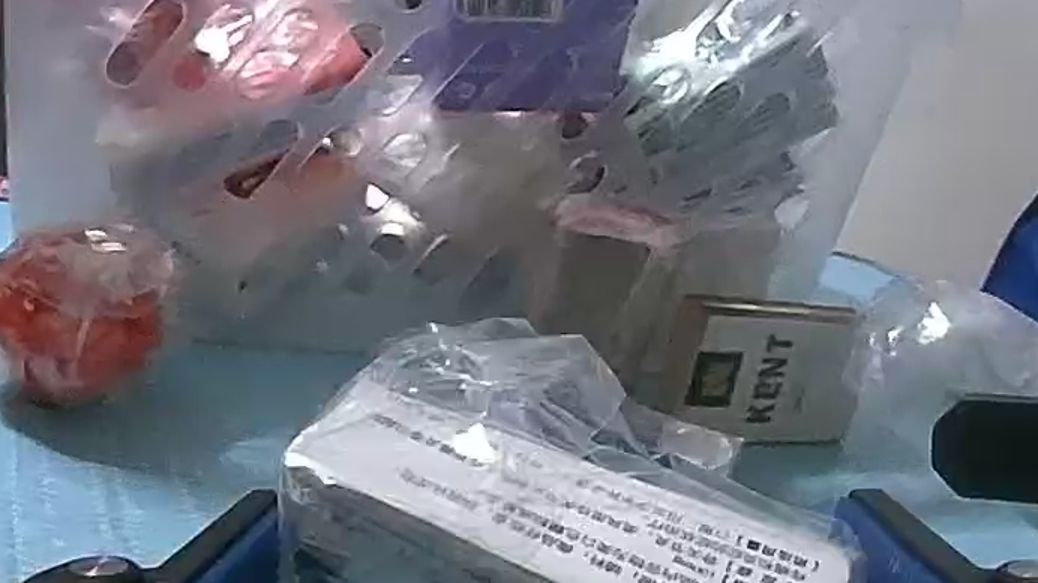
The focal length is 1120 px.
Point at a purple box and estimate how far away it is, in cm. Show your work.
Position in the image: (527, 29)
Endpoints: (431, 18), (623, 52)
Size in pixels = sqrt((623 - 431)^2 + (52 - 18)^2) = 195 px
Actual size ≈ 5.1 cm
Distance = focal length * actual size / size in pixels = 1120 * 5.1 / 195 = 29.3 cm
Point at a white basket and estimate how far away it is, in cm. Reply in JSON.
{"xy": [434, 225], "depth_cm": 29.9}
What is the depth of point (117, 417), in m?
0.24
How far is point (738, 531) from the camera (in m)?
0.13
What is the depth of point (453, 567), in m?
0.12
